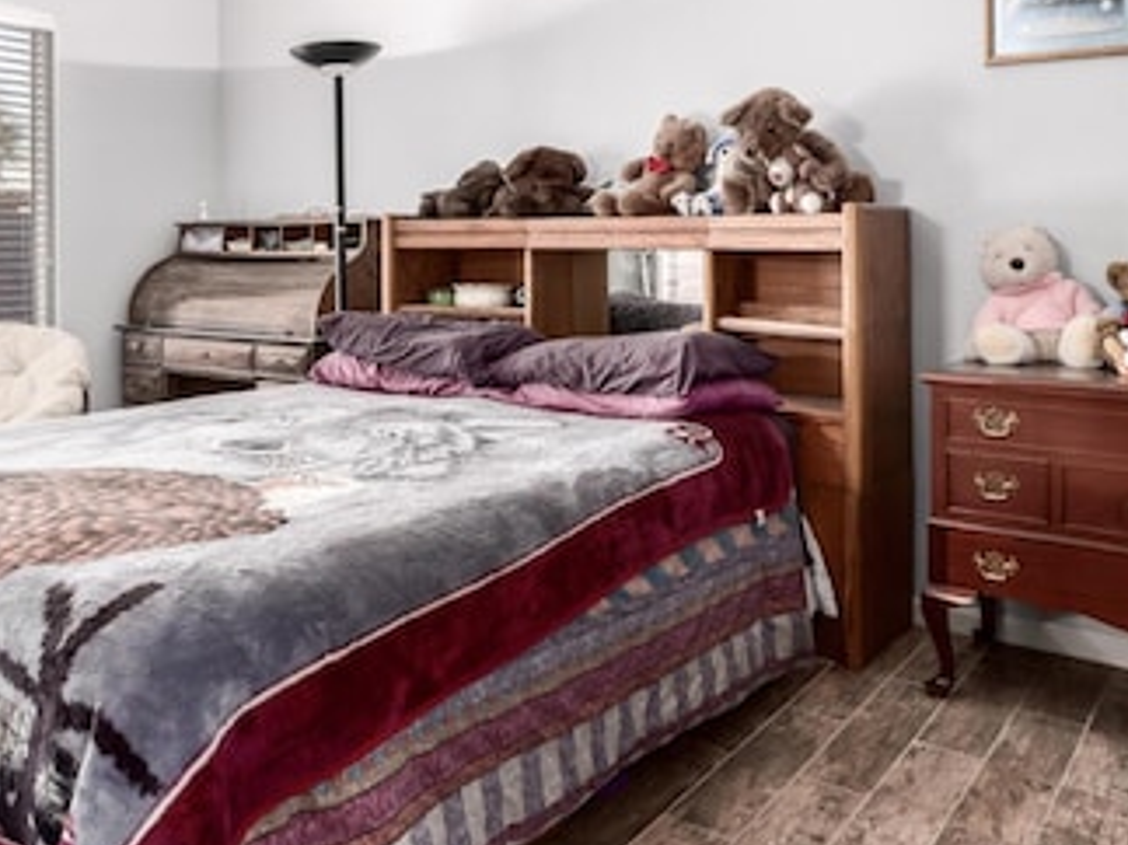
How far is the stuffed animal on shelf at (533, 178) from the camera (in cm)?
369.7
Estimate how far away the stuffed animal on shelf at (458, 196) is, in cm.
387.9
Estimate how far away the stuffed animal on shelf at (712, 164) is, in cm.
336.3
